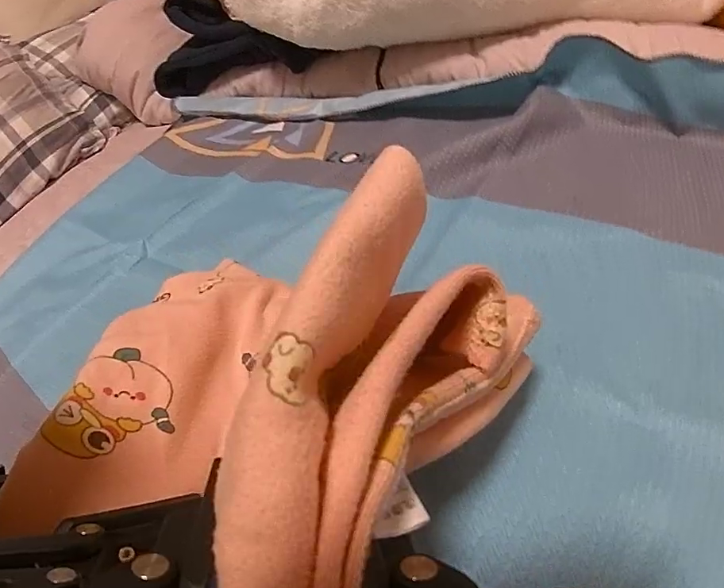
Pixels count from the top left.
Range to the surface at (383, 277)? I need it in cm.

around 9.7 centimeters

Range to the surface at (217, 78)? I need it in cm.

around 56.5 centimeters

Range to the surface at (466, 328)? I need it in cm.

around 11.7 centimeters

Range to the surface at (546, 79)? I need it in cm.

around 34.2 centimeters

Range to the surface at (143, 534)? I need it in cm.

around 10.3 centimeters

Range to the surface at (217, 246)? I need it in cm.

around 31.7 centimeters

